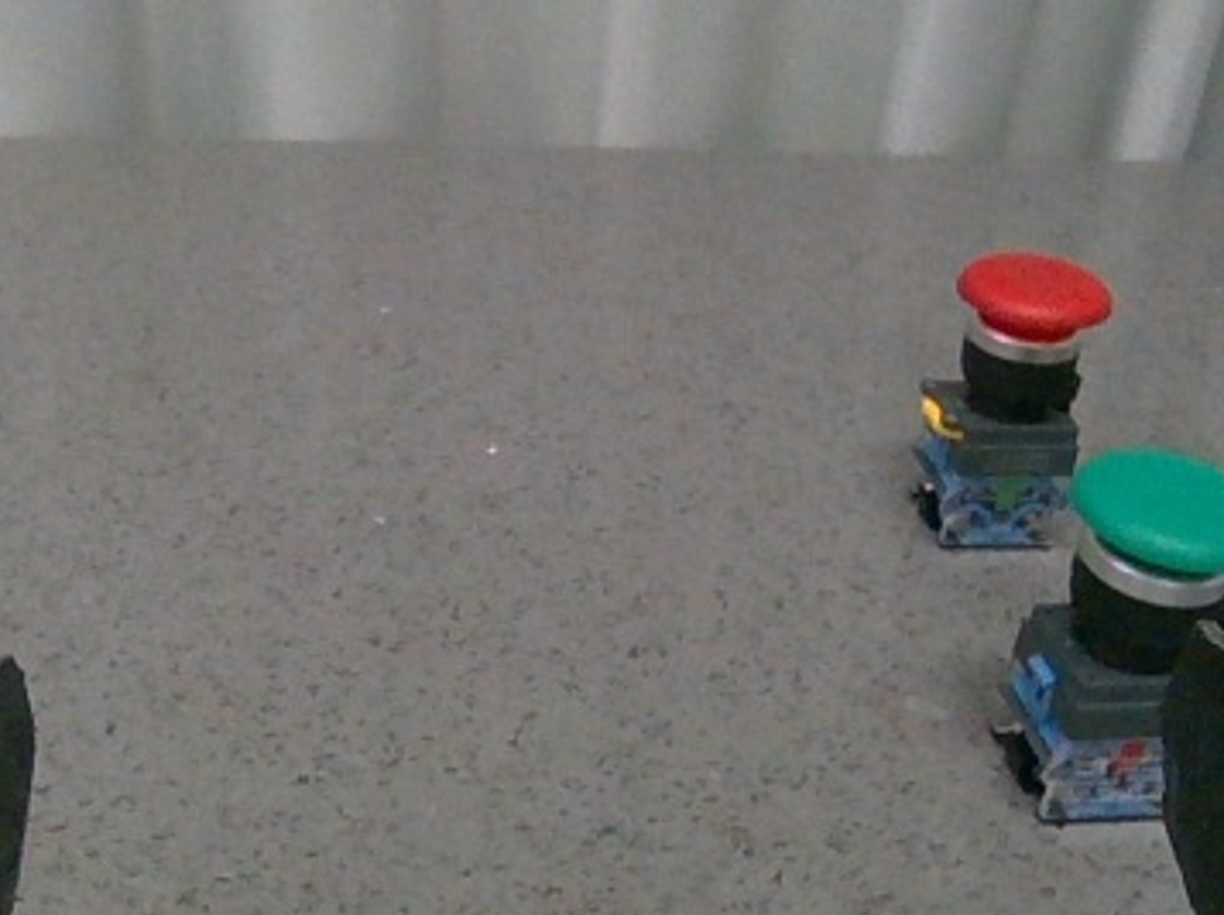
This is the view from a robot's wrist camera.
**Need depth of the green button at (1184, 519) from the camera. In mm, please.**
263 mm

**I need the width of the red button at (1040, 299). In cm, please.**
3.6 cm

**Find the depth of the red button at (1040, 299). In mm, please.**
347 mm

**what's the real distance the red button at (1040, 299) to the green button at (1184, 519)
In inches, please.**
3.9 in

